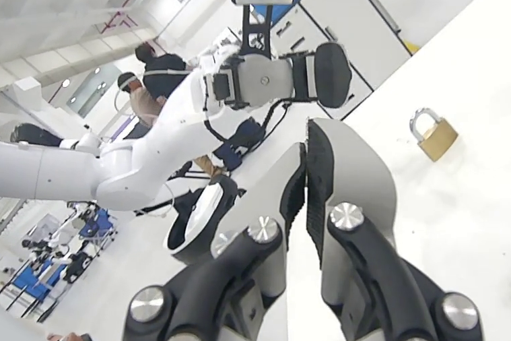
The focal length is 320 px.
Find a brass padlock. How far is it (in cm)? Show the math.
Location: (436, 136)
Edges: (417, 145), (444, 118)
Size in pixels = sqrt((444 - 417)^2 + (145 - 118)^2) = 38 px
Real size ≈ 4.4 cm
Distance from the camera = focal length * real size / size in pixels = 320 * 4.4 / 38 = 37.1 cm
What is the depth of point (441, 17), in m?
2.411
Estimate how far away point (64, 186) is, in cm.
49.7
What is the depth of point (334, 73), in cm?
28.0
